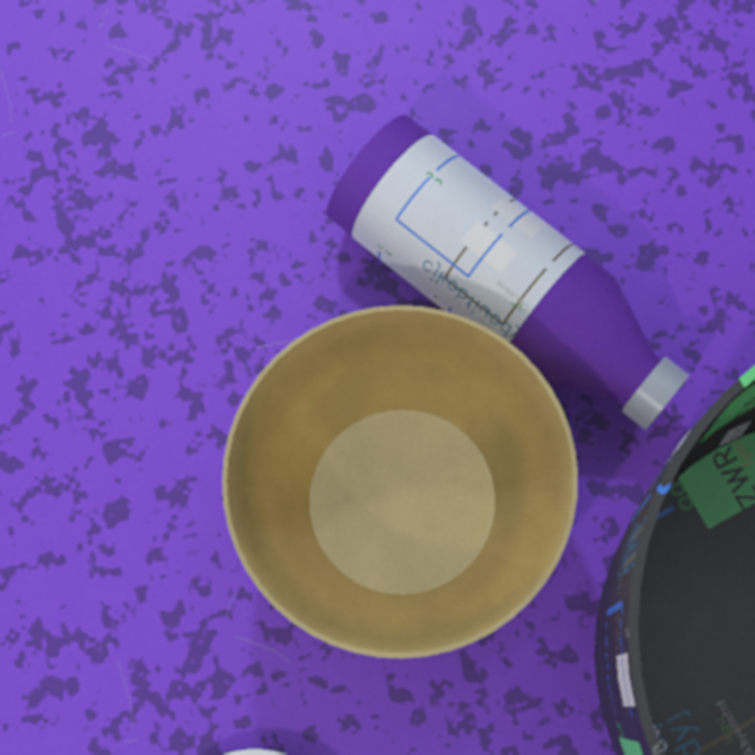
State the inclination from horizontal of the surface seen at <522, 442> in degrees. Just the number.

57

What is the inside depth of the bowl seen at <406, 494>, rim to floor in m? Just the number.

0.068

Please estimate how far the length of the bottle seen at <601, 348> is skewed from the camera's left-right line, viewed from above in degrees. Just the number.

40

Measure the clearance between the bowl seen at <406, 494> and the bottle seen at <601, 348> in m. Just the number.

0.011

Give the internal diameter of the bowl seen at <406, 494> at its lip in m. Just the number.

0.136

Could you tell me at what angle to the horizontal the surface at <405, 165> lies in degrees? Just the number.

7

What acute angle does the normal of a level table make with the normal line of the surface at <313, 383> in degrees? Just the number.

63

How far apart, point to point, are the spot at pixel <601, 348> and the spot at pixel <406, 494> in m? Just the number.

0.107

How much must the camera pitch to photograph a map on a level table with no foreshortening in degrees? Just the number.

12

